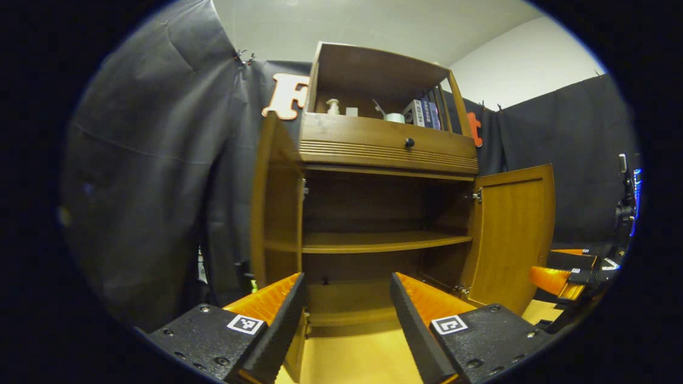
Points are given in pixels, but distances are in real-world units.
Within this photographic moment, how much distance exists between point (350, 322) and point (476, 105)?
62.10 inches

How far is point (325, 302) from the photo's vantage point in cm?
58.3

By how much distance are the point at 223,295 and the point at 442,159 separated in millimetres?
989

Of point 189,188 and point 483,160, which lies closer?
point 189,188

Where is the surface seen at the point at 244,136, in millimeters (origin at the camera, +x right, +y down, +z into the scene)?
(-434, -274, 760)

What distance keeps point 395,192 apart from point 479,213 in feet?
1.26

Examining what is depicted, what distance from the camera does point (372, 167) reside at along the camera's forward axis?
459 millimetres

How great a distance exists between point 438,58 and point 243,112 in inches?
71.22

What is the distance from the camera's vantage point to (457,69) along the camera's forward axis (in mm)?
1452

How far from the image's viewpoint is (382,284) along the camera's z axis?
0.75m

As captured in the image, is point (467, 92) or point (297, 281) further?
point (467, 92)

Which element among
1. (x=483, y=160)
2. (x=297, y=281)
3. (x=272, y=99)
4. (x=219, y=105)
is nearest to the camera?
(x=297, y=281)

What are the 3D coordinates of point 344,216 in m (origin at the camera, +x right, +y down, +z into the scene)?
(0.012, 0.111, 0.783)

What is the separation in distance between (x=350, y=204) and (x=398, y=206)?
20.7 cm

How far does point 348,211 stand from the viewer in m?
0.79

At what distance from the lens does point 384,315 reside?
488mm

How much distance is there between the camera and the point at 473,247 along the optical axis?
488mm

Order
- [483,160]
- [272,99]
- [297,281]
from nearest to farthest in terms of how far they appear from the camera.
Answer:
[297,281] → [272,99] → [483,160]

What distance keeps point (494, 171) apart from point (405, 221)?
30.75 inches

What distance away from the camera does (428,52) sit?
122.0 centimetres

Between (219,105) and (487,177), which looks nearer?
(487,177)

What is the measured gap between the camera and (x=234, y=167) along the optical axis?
0.73m

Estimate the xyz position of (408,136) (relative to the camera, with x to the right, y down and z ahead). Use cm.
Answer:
(18.0, -17.1, 48.4)
